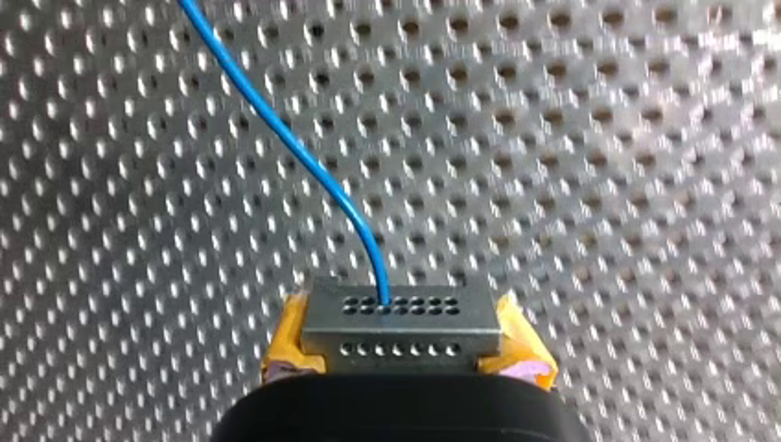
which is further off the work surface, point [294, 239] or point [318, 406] point [318, 406]
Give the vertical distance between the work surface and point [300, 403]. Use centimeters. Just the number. 17.8
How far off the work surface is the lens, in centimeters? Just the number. 24.4
